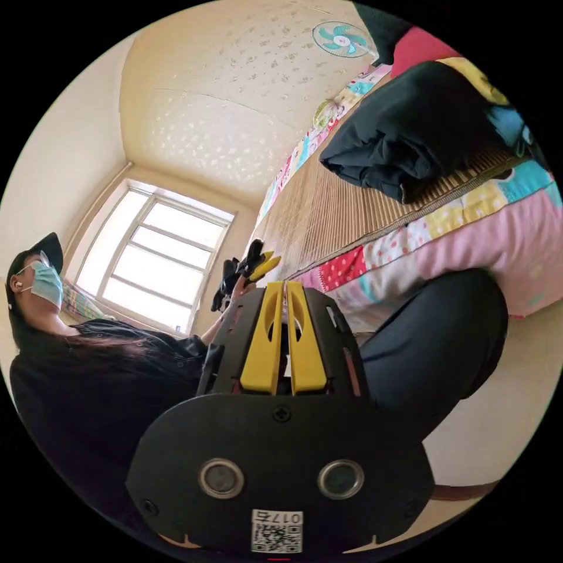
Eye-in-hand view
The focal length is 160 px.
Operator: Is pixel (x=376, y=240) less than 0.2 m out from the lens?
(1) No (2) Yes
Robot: (1)
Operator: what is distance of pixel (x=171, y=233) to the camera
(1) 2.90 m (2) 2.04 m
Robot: (2)
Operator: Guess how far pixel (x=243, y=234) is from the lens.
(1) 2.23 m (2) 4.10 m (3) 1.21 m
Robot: (1)
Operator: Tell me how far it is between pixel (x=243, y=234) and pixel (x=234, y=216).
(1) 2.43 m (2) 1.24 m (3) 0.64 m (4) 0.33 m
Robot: (4)
